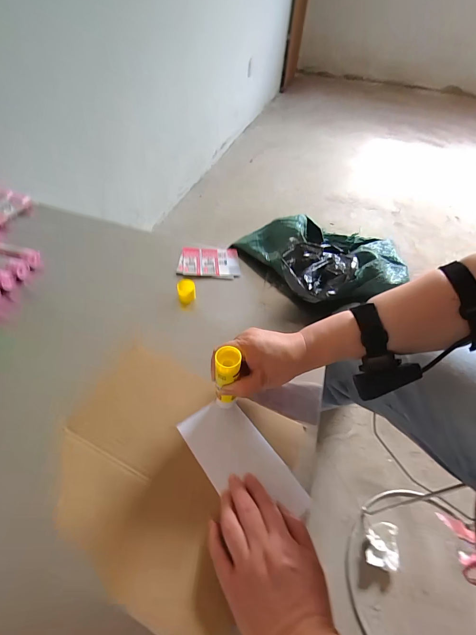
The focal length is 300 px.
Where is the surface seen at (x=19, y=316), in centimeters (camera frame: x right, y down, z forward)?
(-40.0, -0.3, 54.9)

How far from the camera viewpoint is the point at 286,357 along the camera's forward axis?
0.349 metres

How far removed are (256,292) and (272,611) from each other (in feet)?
1.495

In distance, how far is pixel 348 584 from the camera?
2.180ft

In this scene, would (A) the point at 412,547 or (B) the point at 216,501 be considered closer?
(B) the point at 216,501

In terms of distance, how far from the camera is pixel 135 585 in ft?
0.920

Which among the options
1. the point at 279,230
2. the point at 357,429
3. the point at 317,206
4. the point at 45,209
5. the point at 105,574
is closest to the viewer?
the point at 105,574

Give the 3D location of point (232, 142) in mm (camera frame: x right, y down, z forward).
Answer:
(-38, -1421, 2398)

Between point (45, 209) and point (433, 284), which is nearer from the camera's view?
point (433, 284)

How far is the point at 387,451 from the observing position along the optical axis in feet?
2.774

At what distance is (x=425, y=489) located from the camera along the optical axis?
0.776 m

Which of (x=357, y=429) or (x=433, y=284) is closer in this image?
(x=433, y=284)

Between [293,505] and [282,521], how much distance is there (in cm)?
4.2

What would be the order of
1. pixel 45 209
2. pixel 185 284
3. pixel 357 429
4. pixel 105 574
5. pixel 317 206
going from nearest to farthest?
pixel 105 574, pixel 185 284, pixel 45 209, pixel 357 429, pixel 317 206

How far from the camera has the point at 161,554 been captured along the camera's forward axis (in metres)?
0.296

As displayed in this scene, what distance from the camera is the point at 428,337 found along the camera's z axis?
0.323 m

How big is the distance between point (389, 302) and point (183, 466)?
312 mm

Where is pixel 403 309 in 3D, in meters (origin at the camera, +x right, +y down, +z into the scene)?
(0.184, -0.009, 0.330)

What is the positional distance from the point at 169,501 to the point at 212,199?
1.761 meters

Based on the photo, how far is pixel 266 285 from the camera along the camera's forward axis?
0.611 metres

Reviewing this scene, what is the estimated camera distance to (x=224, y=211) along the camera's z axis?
1.856 metres

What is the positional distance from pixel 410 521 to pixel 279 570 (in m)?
0.701

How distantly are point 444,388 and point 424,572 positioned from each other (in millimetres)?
593
